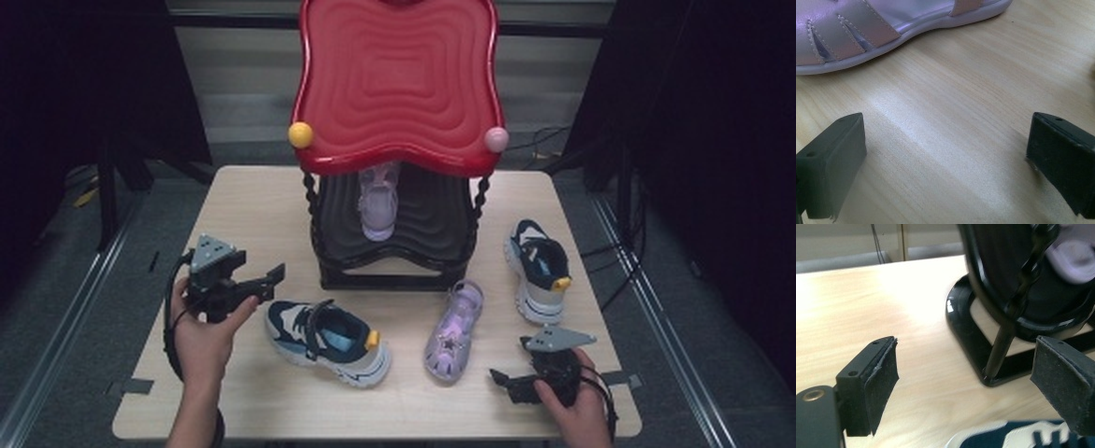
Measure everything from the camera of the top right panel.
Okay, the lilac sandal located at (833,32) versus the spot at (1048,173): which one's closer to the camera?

the spot at (1048,173)

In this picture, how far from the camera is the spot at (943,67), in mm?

129 mm

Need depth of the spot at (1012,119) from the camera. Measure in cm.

11.4 cm

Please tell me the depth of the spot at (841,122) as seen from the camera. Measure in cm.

7.9 cm

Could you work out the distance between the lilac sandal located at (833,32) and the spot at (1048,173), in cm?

11.9 cm

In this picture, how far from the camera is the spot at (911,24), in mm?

127 mm

